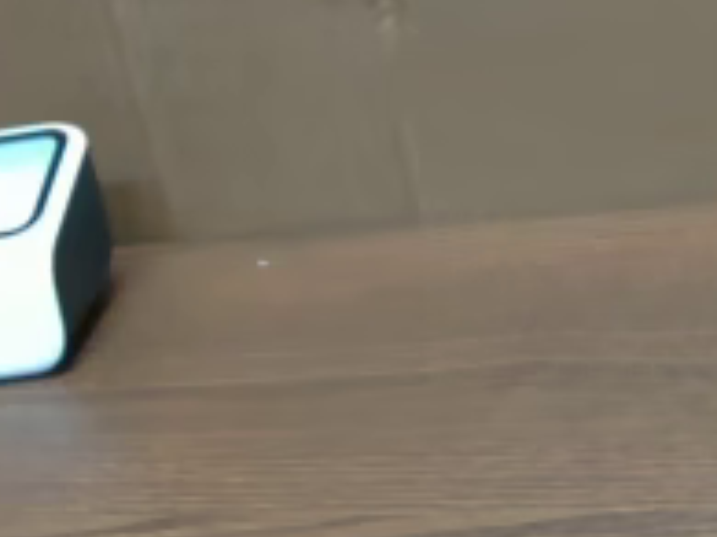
<question>Tell me how far into the scene the spot at pixel [56, 527] sits, measured from the camera.</question>
<answer>It's 0.458 meters away.</answer>
<question>From where this photo was taken, how far away is the spot at pixel [395, 288]?</question>
<answer>Estimated at 0.590 meters.</answer>
<question>I'd like the distance from the camera to the spot at pixel [413, 45].</question>
<answer>It's roughly 0.616 meters from the lens.</answer>
